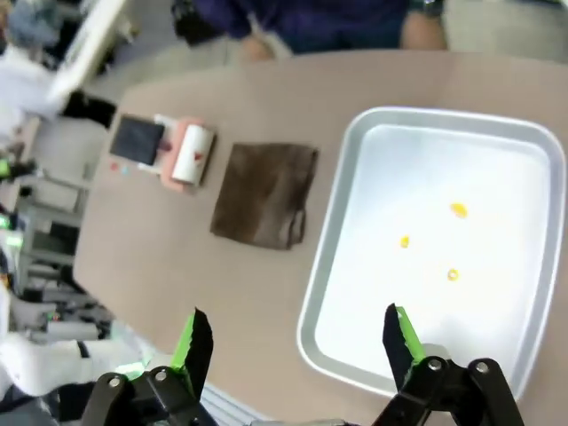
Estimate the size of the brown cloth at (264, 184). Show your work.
Actual size ≈ 16.1 cm
Opposite edges: (254, 245), (272, 144)
Apparent size = √((272 − 254)² + (245 − 144)²) = 103 px
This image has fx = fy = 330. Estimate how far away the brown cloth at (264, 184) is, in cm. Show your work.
Depth = focal length × actual size / apparent size = 330 × 16.1 / 103 = 51.6 cm
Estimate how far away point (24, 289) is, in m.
1.566
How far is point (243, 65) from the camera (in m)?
0.603
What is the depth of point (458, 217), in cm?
35.5
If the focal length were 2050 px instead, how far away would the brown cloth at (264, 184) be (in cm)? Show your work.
Depth = focal length × actual size / apparent size = 2050 × 16.1 / 103 = 320.4 cm
